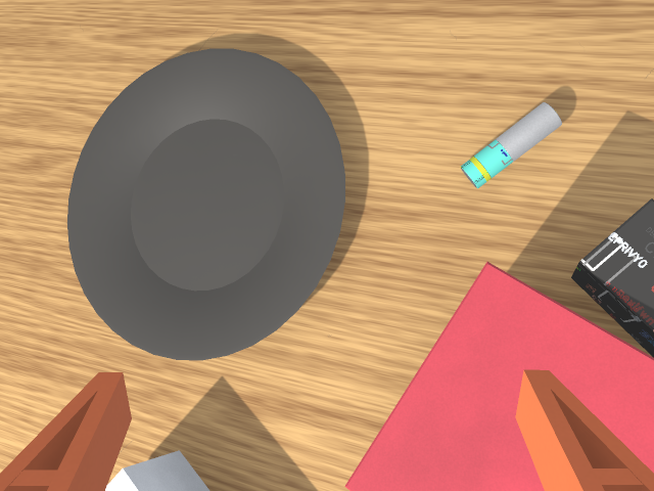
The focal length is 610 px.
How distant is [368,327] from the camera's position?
0.32 metres

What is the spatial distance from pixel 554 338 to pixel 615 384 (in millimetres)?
24

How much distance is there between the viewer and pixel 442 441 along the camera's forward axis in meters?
0.22

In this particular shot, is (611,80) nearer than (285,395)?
Yes

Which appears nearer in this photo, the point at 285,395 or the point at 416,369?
the point at 416,369

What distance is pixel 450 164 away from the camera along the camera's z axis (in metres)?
0.32

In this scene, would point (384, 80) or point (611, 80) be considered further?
point (384, 80)

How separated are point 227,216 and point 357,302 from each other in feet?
0.30

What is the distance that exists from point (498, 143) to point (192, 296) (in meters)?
0.19

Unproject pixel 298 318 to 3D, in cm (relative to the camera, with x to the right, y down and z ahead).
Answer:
(-1.6, 4.0, 33.6)

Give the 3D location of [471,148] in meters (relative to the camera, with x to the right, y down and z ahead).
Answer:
(0.075, -0.050, 0.318)

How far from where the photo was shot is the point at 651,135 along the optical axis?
29.2 cm

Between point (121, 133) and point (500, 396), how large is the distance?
0.912ft

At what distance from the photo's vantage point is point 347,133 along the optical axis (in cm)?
34.2

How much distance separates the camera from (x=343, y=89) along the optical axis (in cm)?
34.7

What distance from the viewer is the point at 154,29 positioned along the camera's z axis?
39.7 centimetres

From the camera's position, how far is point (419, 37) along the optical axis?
1.103 feet
